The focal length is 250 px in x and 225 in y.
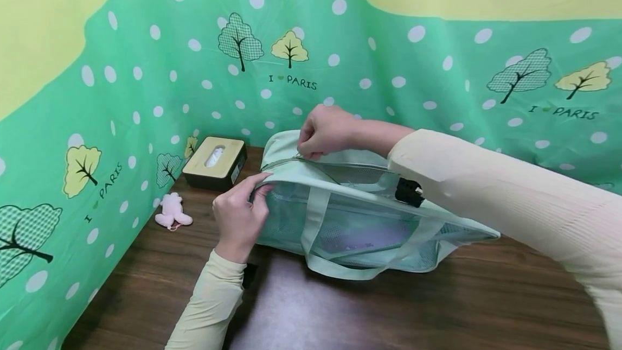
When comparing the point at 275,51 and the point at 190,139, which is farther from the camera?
the point at 190,139

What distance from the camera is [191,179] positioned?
24.20 inches

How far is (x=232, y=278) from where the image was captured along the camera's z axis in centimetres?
32.6

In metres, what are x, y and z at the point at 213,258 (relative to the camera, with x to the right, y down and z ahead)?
(-0.133, 0.126, 0.338)

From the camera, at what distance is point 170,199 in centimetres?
57.9

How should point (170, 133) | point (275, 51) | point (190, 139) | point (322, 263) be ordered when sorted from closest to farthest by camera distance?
point (322, 263) → point (275, 51) → point (170, 133) → point (190, 139)

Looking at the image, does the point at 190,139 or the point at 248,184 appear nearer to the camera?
the point at 248,184

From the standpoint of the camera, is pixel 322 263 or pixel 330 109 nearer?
pixel 330 109

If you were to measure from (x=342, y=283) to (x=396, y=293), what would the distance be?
0.098 meters

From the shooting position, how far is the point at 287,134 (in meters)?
0.423

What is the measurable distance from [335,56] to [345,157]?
0.261 m

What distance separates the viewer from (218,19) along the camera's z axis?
1.580 ft

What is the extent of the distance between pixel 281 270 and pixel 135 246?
31.3 centimetres

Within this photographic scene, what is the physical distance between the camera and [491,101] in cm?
58.9

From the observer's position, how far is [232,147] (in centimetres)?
66.1

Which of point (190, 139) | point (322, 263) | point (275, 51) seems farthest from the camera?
point (190, 139)

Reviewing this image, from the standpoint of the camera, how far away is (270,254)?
528mm

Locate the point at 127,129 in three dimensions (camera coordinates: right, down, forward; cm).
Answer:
(-32.4, -9.0, 41.9)

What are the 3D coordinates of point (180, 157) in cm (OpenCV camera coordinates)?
(-35.8, -5.4, 66.6)

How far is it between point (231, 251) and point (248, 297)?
193mm

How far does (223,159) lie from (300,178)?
356mm

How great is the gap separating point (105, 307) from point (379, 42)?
72.7cm

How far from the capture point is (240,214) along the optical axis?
12.68 inches
